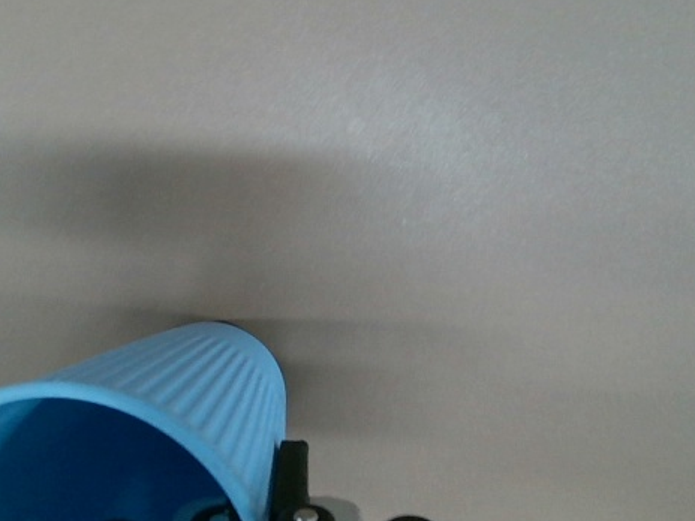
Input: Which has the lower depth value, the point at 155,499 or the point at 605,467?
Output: the point at 155,499
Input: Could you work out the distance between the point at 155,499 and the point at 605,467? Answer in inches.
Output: 6.9 inches
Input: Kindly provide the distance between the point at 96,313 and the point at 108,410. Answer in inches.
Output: 1.5 inches
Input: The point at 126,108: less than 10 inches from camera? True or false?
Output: true
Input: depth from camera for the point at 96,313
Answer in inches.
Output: 8.3 inches
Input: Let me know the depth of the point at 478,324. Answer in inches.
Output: 8.8 inches
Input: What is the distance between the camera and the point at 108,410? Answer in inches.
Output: 7.5 inches
